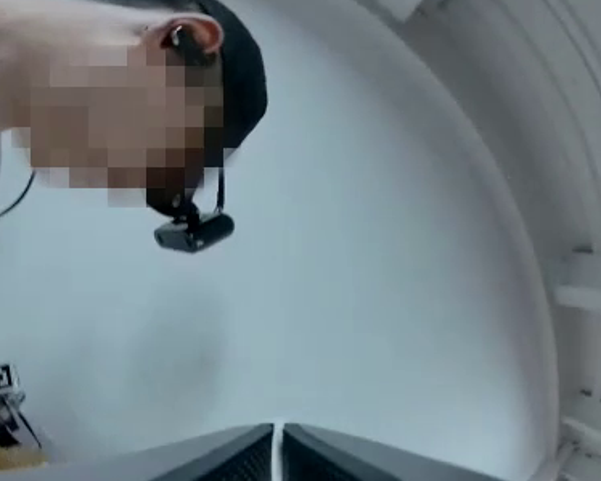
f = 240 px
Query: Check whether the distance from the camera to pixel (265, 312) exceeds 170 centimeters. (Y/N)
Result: N
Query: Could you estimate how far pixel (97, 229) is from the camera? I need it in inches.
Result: 25.0 inches
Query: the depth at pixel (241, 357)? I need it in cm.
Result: 73.1 centimeters
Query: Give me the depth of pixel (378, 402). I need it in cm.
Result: 87.9 centimeters
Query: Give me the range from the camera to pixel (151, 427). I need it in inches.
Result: 23.9 inches
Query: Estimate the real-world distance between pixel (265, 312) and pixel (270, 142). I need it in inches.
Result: 22.1 inches
